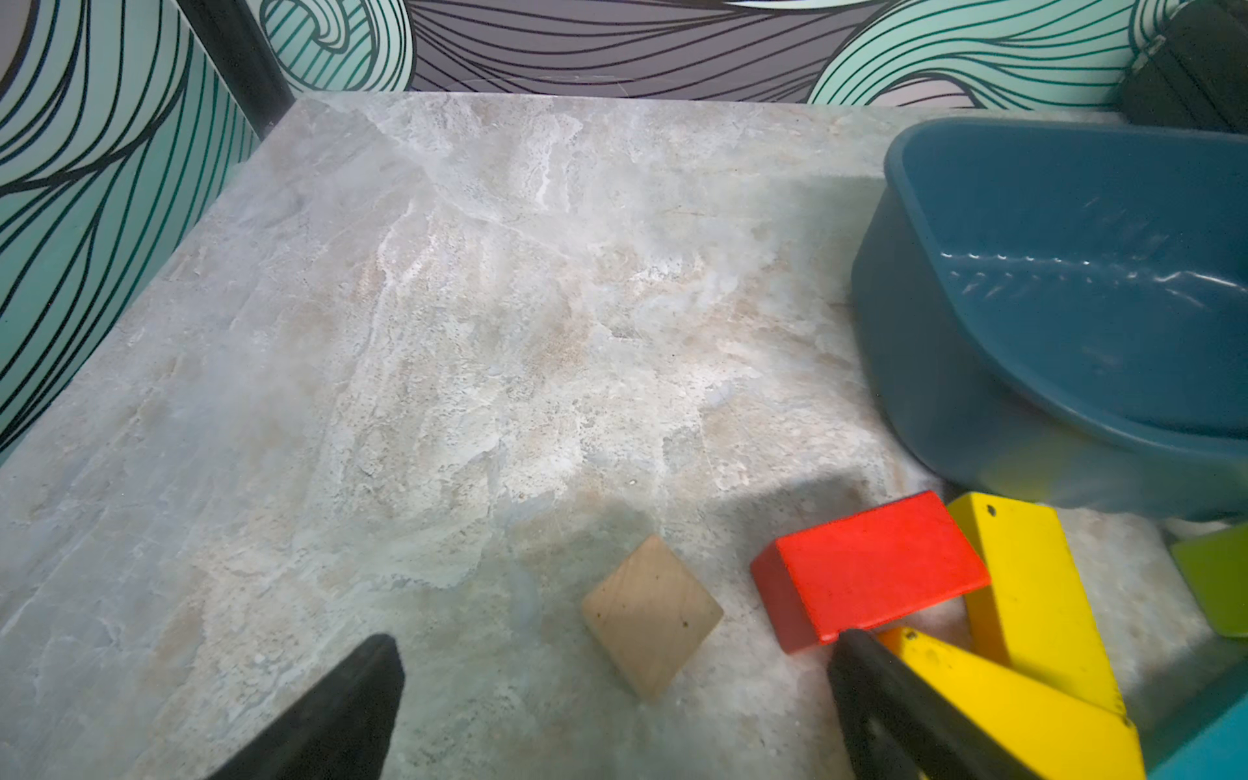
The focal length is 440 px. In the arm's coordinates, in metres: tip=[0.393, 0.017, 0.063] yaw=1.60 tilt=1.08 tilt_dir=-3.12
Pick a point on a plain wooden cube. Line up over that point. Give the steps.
Plain wooden cube: pixel (652, 615)
Spot straight below the gripper: (617, 653)
Gap right in the image ≈ 0.010 m
Gap up in the image ≈ 0.009 m
Image right, in the arm's axes = (cos(yaw), sin(yaw)) = (cos(1.60), sin(1.60)) = (-0.029, 1.000)
Image up, in the arm's axes = (-sin(yaw), cos(yaw)) = (-1.000, -0.029)
Move = gap right · image right + gap up · image up = 0.010 · (-0.029, 1.000) + 0.009 · (-1.000, -0.029) = (-0.009, 0.010) m
Target = tip + move = (0.393, 0.017) + (-0.009, 0.010) = (0.384, 0.027) m
Length of the move = √((-0.009)² + 0.010²) = 0.013 m
Lined up already (within 0.02 m)? 0.013 < 0.02, so yes
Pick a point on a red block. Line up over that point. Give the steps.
Red block: pixel (871, 566)
Spot straight below the gripper: (617, 653)
Gap right in the image ≈ 0.073 m
Gap up in the image ≈ 0.021 m
Image right, in the arm's axes = (cos(yaw), sin(yaw)) = (cos(1.60), sin(1.60)) = (-0.029, 1.000)
Image up, in the arm's axes = (-sin(yaw), cos(yaw)) = (-1.000, -0.029)
Move = gap right · image right + gap up · image up = 0.073 · (-0.029, 1.000) + 0.021 · (-1.000, -0.029) = (-0.023, 0.072) m
Target = tip + move = (0.393, 0.017) + (-0.023, 0.072) = (0.370, 0.089) m
Length of the move = √((-0.023)² + 0.072²) = 0.076 m
Lined up already (within 0.02 m)? 0.076 ≥ 0.02, so no
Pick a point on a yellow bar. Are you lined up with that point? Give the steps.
Yellow bar: pixel (1000, 709)
Spot straight below the gripper: (617, 653)
Gap right in the image ≈ 0.096 m
Gap up in the image ≈ -0.011 m
Image right, in the arm's axes = (cos(yaw), sin(yaw)) = (cos(1.60), sin(1.60)) = (-0.029, 1.000)
Image up, in the arm's axes = (-sin(yaw), cos(yaw)) = (-1.000, -0.029)
Move = gap right · image right + gap up · image up = 0.096 · (-0.029, 1.000) + (-0.011) · (-1.000, -0.029) = (0.008, 0.096) m
Target = tip + move = (0.393, 0.017) + (0.008, 0.096) = (0.401, 0.113) m
Length of the move = √(0.008² + 0.096²) = 0.096 m
Lined up (within 0.02 m)? 0.096 ≥ 0.02, so no
